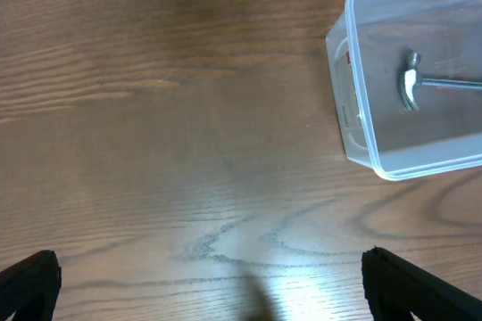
Lining up the fingers on the hammer seen at (411, 79) means moving them 23.0 cm to the right and 0.7 cm up.
Along the tool axis, the hammer seen at (411, 79) sits beyond the tool tip by 28.7 cm.
Relative to the end effector, the container seen at (444, 138) falls on the right.
In the pointing direction, the distance still to close between the jaws and the container seen at (444, 138) is 26.7 cm.
